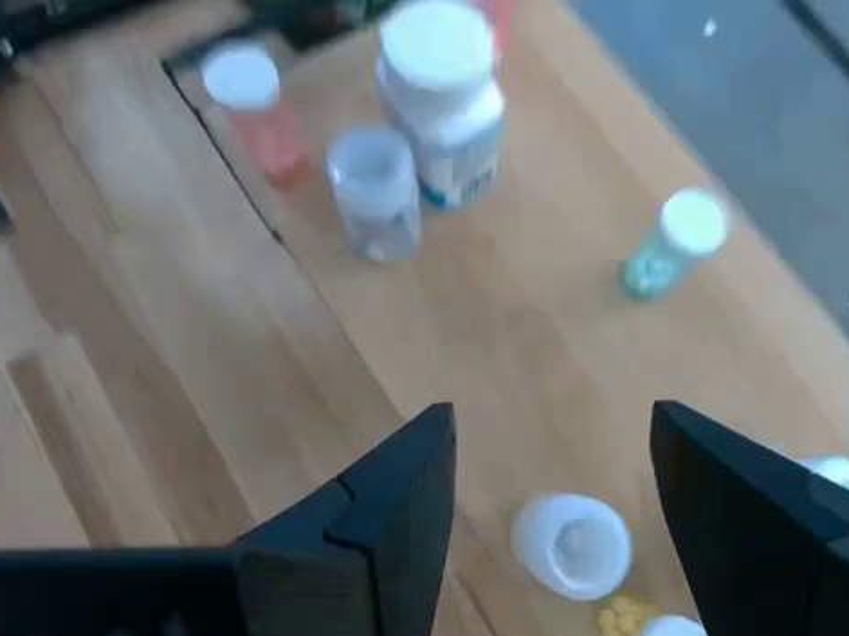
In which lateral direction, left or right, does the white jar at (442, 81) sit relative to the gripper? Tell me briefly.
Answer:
Confirmed: left.
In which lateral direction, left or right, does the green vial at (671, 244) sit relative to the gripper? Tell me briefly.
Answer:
Confirmed: right.
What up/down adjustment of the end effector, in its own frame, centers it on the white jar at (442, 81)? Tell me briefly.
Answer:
It's 0.063 m up.
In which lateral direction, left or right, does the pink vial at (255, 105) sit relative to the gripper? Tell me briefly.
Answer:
Confirmed: left.
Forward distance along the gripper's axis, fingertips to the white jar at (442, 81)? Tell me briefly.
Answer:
0.123 m in the pointing direction.
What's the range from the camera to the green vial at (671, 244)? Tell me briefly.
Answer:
About 0.224 m.
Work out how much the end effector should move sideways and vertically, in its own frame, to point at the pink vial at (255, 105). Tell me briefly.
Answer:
Move 0.106 m left and 0.056 m up.
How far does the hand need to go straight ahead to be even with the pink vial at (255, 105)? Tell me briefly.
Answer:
Approximately 0.138 m.
